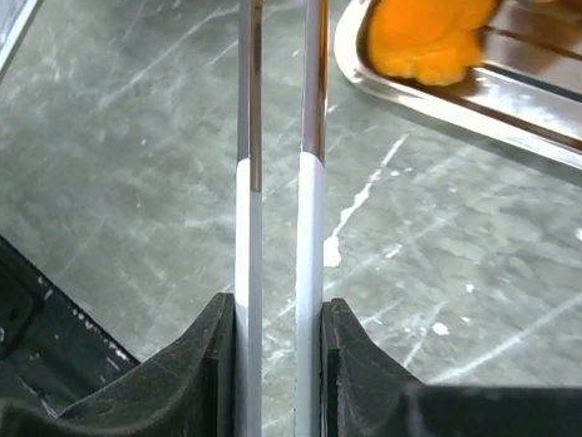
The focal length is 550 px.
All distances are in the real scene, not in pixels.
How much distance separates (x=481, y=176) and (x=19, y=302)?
0.316m

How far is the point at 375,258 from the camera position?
32.6 cm

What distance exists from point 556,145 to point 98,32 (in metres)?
0.325

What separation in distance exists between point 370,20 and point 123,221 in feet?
0.690

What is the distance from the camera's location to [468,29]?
304mm

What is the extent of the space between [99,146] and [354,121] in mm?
183

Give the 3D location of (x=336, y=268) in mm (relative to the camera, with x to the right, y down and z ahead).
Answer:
(28, 30, 331)

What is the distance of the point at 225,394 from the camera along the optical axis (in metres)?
0.111

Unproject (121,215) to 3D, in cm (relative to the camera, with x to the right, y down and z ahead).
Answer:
(-11.7, -0.2, 37.9)

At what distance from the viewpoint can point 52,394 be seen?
366 millimetres

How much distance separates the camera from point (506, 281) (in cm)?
30.4

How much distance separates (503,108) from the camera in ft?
1.044

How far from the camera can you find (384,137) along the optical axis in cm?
33.8

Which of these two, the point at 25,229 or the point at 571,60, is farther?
the point at 25,229

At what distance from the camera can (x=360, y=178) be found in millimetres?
337

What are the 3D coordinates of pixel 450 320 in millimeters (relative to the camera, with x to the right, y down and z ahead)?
(92, 59, 308)

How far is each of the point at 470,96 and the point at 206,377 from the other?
0.280m

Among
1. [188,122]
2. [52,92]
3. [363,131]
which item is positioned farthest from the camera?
[52,92]

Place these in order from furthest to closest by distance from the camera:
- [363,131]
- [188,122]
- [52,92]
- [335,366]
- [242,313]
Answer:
[52,92], [188,122], [363,131], [242,313], [335,366]

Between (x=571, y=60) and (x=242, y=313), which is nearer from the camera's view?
(x=242, y=313)

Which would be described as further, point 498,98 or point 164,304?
point 164,304

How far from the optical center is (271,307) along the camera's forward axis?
13.31 inches

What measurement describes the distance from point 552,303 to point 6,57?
42.3 cm
